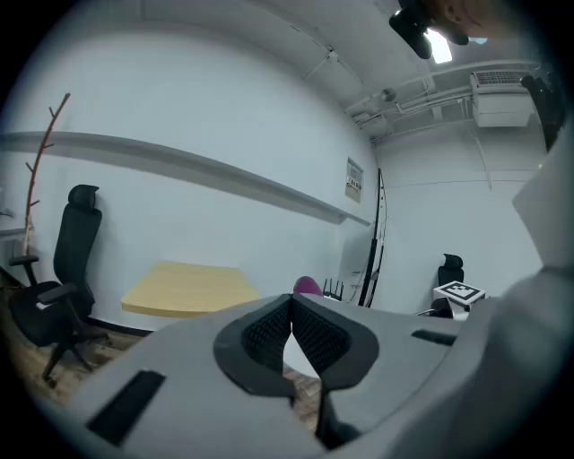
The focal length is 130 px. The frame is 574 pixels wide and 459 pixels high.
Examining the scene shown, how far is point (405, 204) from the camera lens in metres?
1.849

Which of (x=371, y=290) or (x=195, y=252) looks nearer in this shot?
(x=195, y=252)

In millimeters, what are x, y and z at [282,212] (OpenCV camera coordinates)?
(-55, -171, 1348)

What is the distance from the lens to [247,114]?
0.931 m

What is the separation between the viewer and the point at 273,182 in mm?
1142

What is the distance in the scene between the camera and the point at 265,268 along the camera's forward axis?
1268 millimetres

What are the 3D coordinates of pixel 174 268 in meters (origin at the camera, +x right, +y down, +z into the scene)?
(-0.757, 0.265, 0.734)

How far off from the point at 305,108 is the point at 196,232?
5.715 ft

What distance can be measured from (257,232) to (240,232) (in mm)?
157

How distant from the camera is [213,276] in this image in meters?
0.811

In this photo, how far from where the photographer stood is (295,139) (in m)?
1.215

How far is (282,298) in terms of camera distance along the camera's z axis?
0.100 meters

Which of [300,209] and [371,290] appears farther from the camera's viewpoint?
[371,290]

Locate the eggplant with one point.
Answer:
[307,287]

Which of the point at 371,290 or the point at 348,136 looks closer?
the point at 348,136

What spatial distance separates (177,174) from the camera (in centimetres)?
81.8

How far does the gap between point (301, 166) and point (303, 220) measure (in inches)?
22.74

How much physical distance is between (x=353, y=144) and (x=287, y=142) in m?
1.384
